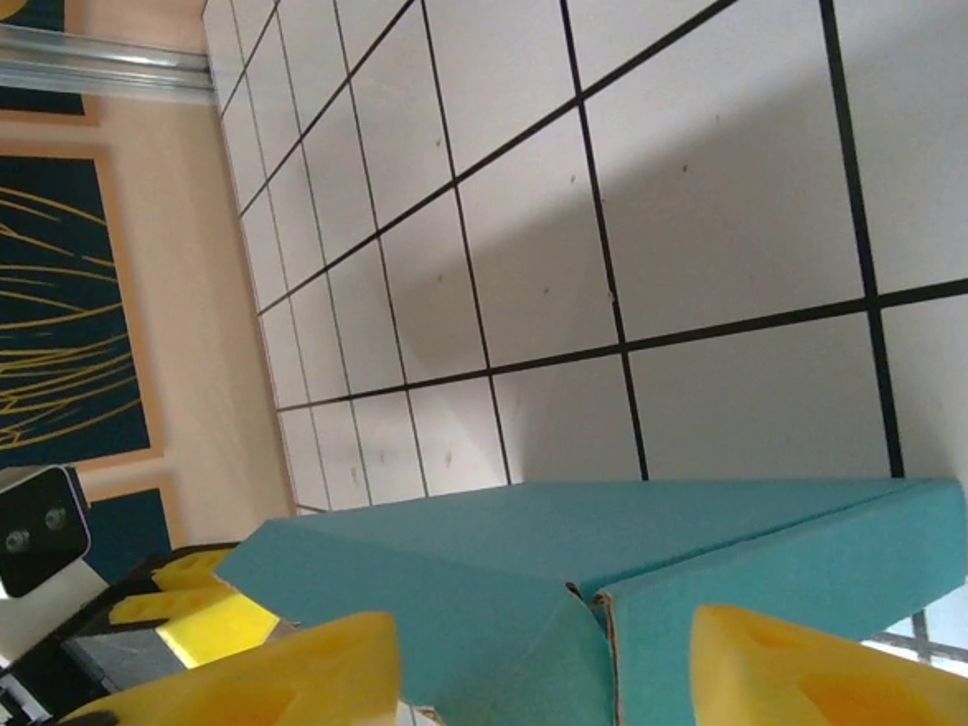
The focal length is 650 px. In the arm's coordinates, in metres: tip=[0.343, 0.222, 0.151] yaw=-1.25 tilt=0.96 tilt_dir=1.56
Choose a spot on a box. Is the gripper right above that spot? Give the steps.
Box: pixel (693, 545)
Spot straight below the gripper: (672, 587)
Error right in the picture ≈ -0.012 m (measured in the arm's xy plane; from this camera angle, the point appears right of the landing spot)
Error up in the picture ≈ -0.002 m
Picture right, in the arm's axes = (cos(yaw), sin(yaw)) = (cos(-1.25), sin(-1.25)) = (0.315, -0.949)
Picture up, in the arm's axes = (-sin(yaw), cos(yaw)) = (0.949, 0.315)
Move = error right × picture right + error up × picture up = -0.012 × (0.315, -0.949) + (-0.002) × (0.949, 0.315) = (-0.006, 0.011) m
Goal = tip + move = (0.343, 0.222) + (-0.006, 0.011) = (0.337, 0.233) m
Length of the move = √((-0.006)² + 0.011²) = 0.013 m
Lined up (within 0.02 m)? 0.013 < 0.02, so yes
